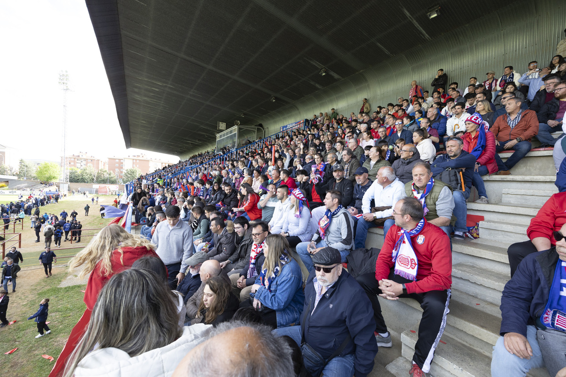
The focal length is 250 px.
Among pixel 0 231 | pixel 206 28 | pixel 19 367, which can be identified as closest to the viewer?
pixel 19 367

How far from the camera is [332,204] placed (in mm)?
3680

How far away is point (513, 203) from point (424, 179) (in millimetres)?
1525

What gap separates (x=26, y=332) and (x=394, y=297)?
28.7ft

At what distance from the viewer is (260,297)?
2711mm

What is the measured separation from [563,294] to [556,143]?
2.73 meters

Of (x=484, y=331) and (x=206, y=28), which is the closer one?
(x=484, y=331)

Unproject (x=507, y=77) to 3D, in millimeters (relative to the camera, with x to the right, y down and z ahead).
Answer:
(6214, -3091, 6797)

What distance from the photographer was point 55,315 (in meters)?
6.62

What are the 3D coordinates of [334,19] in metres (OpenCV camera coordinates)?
(1.70, -5.64, 8.16)

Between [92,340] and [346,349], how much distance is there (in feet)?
5.85

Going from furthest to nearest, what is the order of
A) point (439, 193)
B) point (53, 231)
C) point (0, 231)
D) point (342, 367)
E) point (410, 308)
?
point (0, 231) → point (53, 231) → point (439, 193) → point (410, 308) → point (342, 367)

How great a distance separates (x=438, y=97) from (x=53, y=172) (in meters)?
93.0

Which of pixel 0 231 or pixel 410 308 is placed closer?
pixel 410 308

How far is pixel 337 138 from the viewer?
846cm

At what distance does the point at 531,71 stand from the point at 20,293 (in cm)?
1709

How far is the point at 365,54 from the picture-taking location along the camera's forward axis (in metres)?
10.4

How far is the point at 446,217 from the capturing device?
2.98m

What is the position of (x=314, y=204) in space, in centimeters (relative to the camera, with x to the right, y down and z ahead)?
(75, 37, 575)

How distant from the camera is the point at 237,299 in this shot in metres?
2.70

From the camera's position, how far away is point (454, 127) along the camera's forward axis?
5.38 m

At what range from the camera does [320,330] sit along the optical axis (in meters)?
2.09

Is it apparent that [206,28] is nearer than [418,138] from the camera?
No
